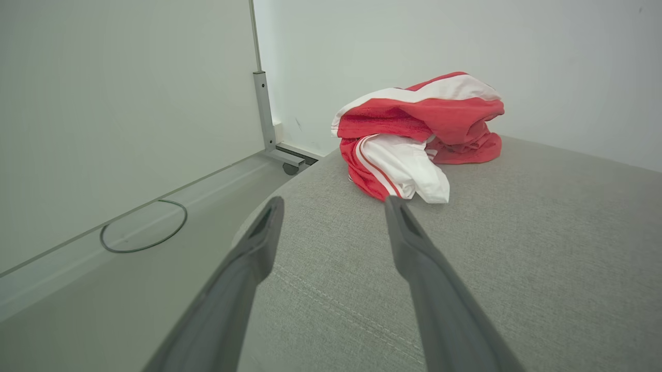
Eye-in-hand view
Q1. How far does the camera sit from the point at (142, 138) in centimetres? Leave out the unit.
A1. 64.9

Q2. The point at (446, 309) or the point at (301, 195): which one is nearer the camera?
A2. point at (446, 309)

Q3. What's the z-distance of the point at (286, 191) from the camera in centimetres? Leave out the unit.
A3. 35.1

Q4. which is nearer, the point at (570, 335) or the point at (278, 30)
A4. point at (570, 335)

